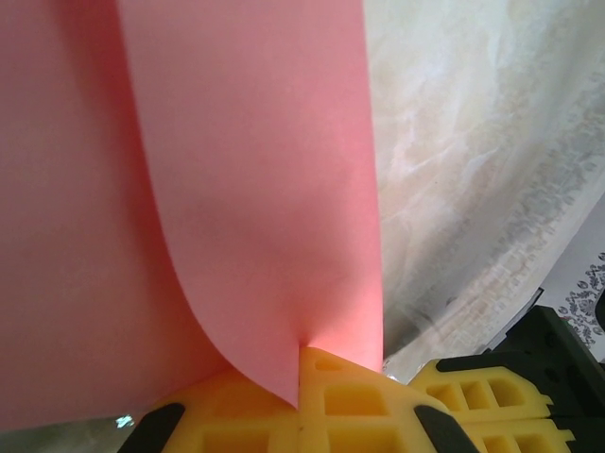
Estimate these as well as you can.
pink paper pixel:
<237, 188>
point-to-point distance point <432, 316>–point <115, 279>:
17.7 cm
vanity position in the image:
not found
